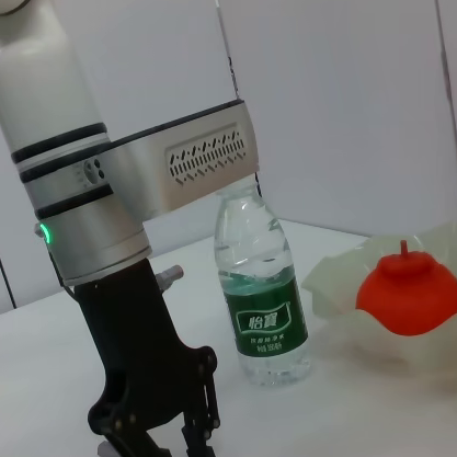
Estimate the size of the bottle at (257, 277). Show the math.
True span ≈ 15.7 cm
Edges: (239, 191), (279, 383)
Span in the image = √((279 − 239)² + (383 − 191)²) = 196 px
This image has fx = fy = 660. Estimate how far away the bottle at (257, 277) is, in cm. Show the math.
Depth = focal length × true span ÷ span in the image = 660 × 15.7 ÷ 196 = 52.9 cm
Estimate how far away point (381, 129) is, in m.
0.77
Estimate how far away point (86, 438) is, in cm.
52.7
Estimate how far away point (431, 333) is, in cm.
45.7
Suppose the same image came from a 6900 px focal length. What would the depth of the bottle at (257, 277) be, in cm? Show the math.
Depth = focal length × true span ÷ span in the image = 6900 × 15.7 ÷ 196 = 552.7 cm
